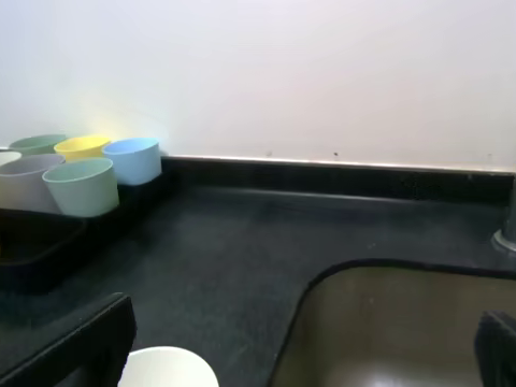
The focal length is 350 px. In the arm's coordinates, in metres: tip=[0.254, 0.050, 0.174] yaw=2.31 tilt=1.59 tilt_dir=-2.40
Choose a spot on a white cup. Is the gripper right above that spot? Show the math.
White cup: at (168, 369)
Going straight down, the gripper lands: below the image
Error right in the image ≈ -0.082 m
Error up in the image ≈ 0.054 m
Image right, in the arm's axes = (cos(yaw), sin(yaw)) = (cos(2.31), sin(2.31)) = (-0.674, 0.739)
Image up, in the arm's axes = (-sin(yaw), cos(yaw)) = (-0.739, -0.674)
Move = error right × image right + error up × image up = -0.082 × (-0.674, 0.739) + 0.054 × (-0.739, -0.674) = (0.015, -0.097) m
New position = tip + move = (0.254, 0.050) + (0.015, -0.097) = (0.269, -0.047) m
Distance to move = √(0.015² + (-0.097)²) = 0.098 m
Lined up (within 0.02 m)? 0.098 ≥ 0.02, so no
